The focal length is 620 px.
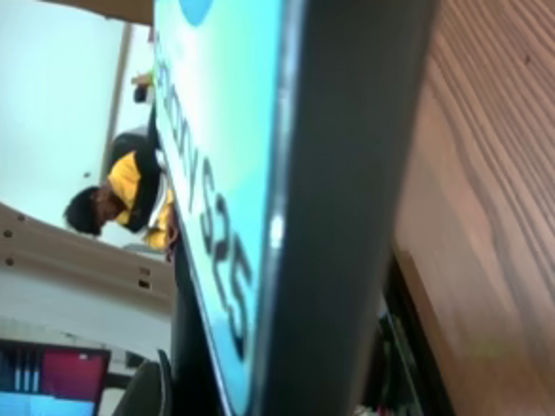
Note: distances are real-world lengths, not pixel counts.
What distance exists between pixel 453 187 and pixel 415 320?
0.106 meters

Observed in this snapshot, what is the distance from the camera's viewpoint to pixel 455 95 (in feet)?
1.602

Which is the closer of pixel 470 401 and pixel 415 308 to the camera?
pixel 470 401

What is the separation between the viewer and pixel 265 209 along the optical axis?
0.037 meters

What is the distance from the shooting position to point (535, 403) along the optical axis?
37.6 centimetres

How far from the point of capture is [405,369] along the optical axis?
1.531 feet

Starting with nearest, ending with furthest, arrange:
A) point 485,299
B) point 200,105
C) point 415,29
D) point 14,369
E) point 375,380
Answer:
point 415,29
point 200,105
point 485,299
point 375,380
point 14,369

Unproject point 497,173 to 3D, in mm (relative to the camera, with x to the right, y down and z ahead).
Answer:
(142, -24, 429)

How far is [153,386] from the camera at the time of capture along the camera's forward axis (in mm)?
81

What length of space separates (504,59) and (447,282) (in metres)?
0.161

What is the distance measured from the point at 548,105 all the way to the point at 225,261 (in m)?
0.387

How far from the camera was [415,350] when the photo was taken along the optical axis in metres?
0.482

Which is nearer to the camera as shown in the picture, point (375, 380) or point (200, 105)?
point (200, 105)

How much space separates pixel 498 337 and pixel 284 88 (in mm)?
410

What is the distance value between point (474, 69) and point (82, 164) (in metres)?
2.595

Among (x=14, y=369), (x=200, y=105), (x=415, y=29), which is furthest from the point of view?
(x=14, y=369)

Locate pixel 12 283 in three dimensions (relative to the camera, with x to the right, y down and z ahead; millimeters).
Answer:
(-154, 45, 344)

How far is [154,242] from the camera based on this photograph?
234.5cm

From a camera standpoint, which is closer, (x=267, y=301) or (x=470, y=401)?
(x=267, y=301)

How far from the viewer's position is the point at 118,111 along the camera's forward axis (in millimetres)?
2661

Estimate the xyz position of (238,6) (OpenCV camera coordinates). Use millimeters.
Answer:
(-3, -14, 41)

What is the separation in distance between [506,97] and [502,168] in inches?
1.87

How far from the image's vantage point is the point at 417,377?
46.3cm
